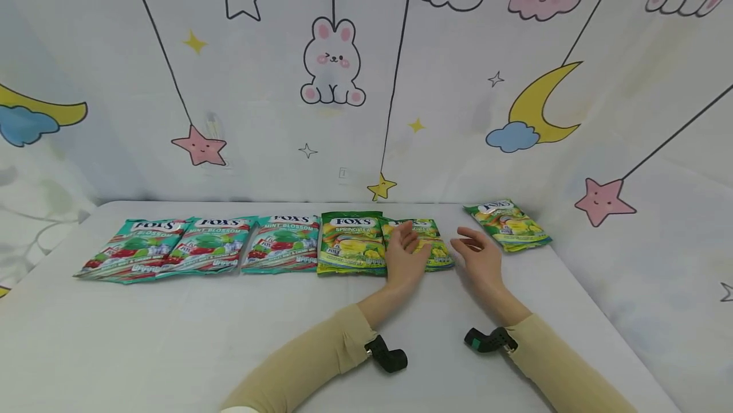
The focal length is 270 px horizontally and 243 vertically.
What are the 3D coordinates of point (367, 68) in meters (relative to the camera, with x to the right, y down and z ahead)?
(0.005, -0.254, 0.448)

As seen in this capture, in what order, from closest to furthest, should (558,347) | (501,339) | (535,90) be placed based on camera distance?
(558,347) → (501,339) → (535,90)

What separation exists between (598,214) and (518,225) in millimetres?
137

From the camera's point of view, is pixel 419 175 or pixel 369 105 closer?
pixel 369 105

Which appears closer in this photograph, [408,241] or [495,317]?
[495,317]

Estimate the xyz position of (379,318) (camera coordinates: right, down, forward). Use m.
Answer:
(0.021, 0.179, 0.388)

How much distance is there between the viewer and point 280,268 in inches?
19.29

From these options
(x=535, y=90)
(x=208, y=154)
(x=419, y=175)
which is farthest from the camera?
(x=419, y=175)

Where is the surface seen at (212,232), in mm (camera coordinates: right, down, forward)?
(-295, 55, 522)

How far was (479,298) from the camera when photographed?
0.45 meters

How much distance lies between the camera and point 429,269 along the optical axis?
0.52m

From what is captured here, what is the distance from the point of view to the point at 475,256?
0.47 meters

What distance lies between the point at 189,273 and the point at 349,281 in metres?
0.28

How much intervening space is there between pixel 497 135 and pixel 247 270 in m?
0.57

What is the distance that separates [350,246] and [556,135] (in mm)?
488

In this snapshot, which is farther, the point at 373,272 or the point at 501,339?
the point at 373,272

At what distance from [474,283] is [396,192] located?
297 mm

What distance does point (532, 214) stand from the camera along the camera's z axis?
0.70 m

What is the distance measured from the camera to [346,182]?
624mm

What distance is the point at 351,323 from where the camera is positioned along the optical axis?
0.37m

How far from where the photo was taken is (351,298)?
1.526 feet

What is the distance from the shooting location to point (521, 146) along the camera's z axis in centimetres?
56.7

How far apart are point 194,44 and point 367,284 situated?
507 millimetres
